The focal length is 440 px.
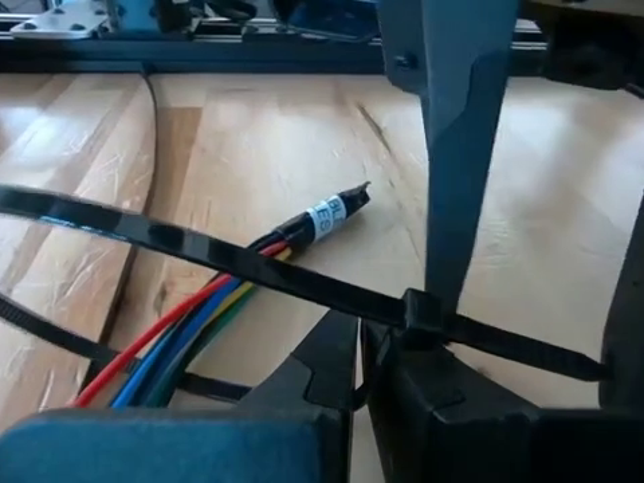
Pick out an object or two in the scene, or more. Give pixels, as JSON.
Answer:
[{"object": "ziptie", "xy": [157, 242]}, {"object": "cables", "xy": [176, 337]}]

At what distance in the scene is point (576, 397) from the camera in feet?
0.371

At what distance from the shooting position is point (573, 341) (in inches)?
5.03

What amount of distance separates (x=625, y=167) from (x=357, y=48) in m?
0.183

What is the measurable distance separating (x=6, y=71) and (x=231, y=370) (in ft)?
0.961

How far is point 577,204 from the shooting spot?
0.189 metres

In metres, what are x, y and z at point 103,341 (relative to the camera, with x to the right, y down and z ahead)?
(-0.061, 0.028, 0.120)

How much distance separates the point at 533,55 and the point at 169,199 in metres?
0.293

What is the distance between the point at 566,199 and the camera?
0.630 ft

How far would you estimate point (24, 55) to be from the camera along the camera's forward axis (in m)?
0.283

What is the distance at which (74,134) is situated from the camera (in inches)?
8.74

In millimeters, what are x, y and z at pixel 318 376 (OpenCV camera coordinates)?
(-1, 20, 66)

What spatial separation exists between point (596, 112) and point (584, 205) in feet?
0.426

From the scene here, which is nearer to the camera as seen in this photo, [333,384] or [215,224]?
[333,384]

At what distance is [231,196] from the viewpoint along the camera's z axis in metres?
0.182

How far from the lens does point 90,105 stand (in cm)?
25.3

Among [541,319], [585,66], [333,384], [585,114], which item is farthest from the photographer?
[585,114]

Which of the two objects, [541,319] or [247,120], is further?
[247,120]
